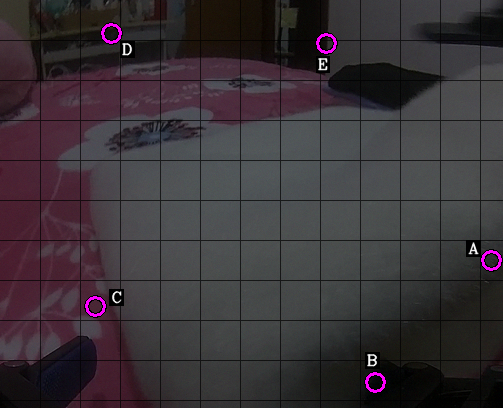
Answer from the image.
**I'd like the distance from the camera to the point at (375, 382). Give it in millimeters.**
101

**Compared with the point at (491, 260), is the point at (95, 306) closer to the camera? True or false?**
False

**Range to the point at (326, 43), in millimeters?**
2123

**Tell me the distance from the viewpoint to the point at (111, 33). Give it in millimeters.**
1970

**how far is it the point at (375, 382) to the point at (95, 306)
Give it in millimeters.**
162

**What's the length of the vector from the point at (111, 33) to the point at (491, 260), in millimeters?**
2315

